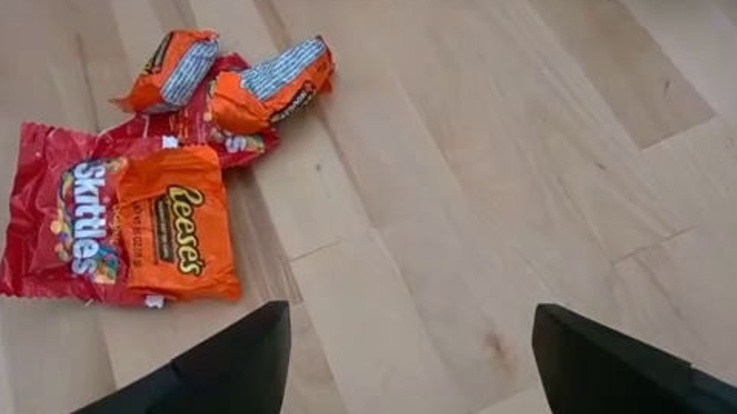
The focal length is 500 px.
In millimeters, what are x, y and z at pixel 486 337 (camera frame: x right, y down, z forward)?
(54, 59, 222)

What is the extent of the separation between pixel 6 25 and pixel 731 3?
1.406ft

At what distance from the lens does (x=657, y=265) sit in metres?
0.230

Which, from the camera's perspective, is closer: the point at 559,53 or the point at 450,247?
the point at 450,247

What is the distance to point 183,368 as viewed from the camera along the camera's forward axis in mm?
70

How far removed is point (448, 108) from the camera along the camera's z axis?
0.269 metres

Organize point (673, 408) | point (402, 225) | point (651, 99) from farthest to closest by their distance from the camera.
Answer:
point (651, 99) → point (402, 225) → point (673, 408)

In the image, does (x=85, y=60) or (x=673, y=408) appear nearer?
(x=673, y=408)

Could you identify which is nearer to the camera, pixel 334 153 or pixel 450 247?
pixel 450 247

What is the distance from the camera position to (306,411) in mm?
213

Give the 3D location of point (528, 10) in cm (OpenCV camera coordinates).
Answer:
(9.3, -11.4, 29.1)

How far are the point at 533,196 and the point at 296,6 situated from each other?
177mm

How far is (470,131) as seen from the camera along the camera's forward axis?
0.263 meters

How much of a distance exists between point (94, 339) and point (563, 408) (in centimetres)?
21.8

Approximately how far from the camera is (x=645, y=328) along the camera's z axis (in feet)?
0.721

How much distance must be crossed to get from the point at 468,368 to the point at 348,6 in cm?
21.4

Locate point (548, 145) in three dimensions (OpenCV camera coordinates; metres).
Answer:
(0.093, -0.032, 0.257)

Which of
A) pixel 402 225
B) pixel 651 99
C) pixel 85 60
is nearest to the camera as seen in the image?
pixel 402 225

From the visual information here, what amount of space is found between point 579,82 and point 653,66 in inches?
1.66

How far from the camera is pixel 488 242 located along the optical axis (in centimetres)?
23.9

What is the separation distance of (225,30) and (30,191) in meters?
0.138

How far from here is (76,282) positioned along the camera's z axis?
22.6cm

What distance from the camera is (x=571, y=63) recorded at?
275 millimetres
